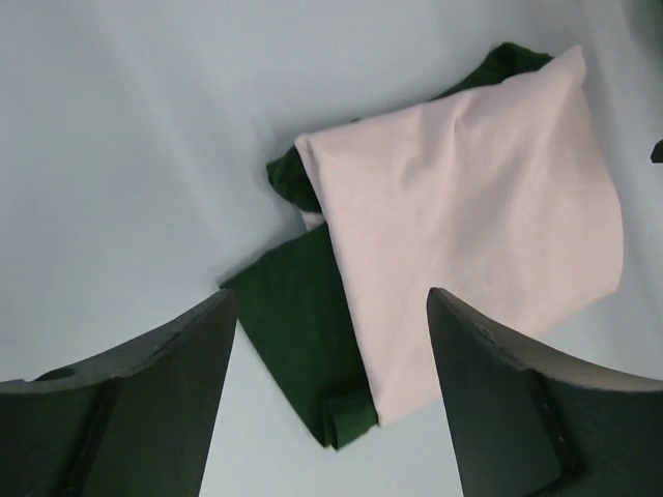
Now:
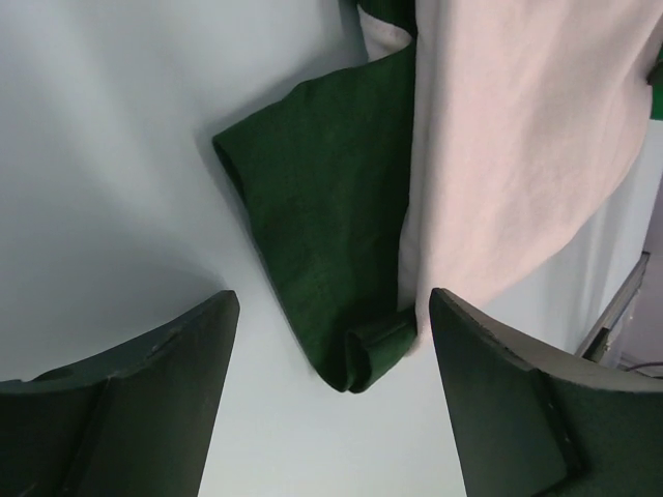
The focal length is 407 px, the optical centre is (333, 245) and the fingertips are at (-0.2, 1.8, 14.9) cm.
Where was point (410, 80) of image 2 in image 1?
[331, 239]
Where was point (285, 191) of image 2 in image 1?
[264, 309]
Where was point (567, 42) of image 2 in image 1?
[465, 187]
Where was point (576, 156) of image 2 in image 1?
[504, 265]
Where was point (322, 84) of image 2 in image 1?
[277, 249]
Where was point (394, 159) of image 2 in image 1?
[337, 285]
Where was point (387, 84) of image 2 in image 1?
[316, 245]
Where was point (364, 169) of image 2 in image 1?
[317, 293]
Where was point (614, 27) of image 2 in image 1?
[501, 175]
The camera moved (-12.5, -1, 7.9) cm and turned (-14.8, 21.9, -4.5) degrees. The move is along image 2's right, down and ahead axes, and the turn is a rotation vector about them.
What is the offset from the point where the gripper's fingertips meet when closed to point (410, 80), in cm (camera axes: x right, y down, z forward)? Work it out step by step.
In image 1: (331, 239)
Lens distortion: small
Without the rotation = (331, 239) rotated by (14.8, -21.9, 4.5) degrees = (168, 118)
Disparity in x = 168 - 410 = -242 px
Pixels from centre = 168 - 333 = -165 px
Depth = (focal length * move right - pixels from centre * move ahead) / disparity = (407 * (-12.5) - (-165) * 7.9) / (-242) = (-5087.5 - (-1303.5)) / (-242) = -3784 / (-242) = 15.6 cm
Right of the camera = (x - centre x) * depth / focal length = (410 - 333) * 15.6 / 407 = 3.0 cm
Down from the camera = (y - centre y) * depth / focal length = (80 - 245) * 15.6 / 407 = -6.3 cm
From the fingertips = (right, down, depth) - fingertips = (3.0, -6.3, 15.6) - (-0.2, 1.8, 14.9) = (3.2, -8.1, 0.7) cm
Between the fingers? no
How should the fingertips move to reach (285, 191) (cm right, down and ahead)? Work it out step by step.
In image 1: (264, 309)
Lens distortion: small
Without the rotation = (264, 309) rotated by (14.8, -21.9, 4.5) degrees = (82, 190)
Disparity in x = 82 - 285 = -203 px
Pixels from centre = 82 - 333 = -251 px
Depth = (focal length * move right - pixels from centre * move ahead) / disparity = (407 * (-12.5) - (-251) * 7.9) / (-203) = (-5087.5 - (-1982.9)) / (-203) = -3104.6 / (-203) = 15.3 cm
Right of the camera = (x - centre x) * depth / focal length = (285 - 333) * 15.3 / 407 = -1.8 cm
Down from the camera = (y - centre y) * depth / focal length = (191 - 245) * 15.3 / 407 = -2.0 cm
From the fingertips = (right, down, depth) - fingertips = (-1.8, -2.0, 15.3) - (-0.2, 1.8, 14.9) = (-1.6, -3.8, 0.4) cm
Between the fingers? no
